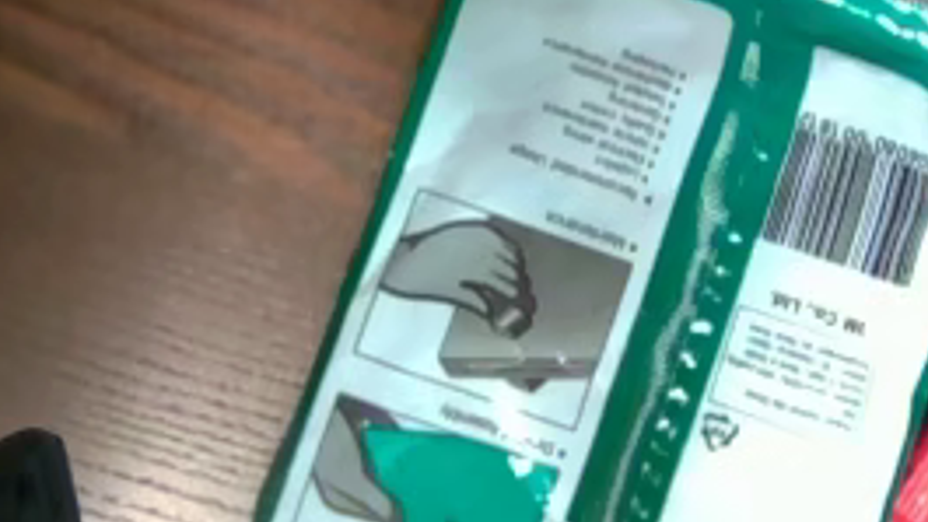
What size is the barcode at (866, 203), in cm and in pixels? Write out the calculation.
Real size ≈ 3.5 cm
Edges: (783, 175), (926, 223)
Size in pixels = √((926 − 783)² + (223 − 175)²) = 151 px
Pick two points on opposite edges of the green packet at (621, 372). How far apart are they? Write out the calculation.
Real size ≈ 13.2 cm
Edges: (347, 275), (898, 470)
Size in pixels = √((898 − 347)² + (470 − 275)²) = 584 px
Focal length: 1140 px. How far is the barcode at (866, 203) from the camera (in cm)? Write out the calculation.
Distance = focal length × real size / size in pixels = 1140 × 3.5 / 151 = 26.4 cm
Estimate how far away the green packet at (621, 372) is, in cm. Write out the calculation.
Distance = focal length × real size / size in pixels = 1140 × 13.2 / 584 = 25.8 cm
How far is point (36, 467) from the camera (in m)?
0.091
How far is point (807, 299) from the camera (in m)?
0.256
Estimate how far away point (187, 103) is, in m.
0.259
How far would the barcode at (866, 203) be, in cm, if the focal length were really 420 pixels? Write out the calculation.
Distance = focal length × real size / size in pixels = 420 × 3.5 / 151 = 9.7 cm
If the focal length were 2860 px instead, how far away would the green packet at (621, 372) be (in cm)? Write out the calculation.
Distance = focal length × real size / size in pixels = 2860 × 13.2 / 584 = 64.6 cm
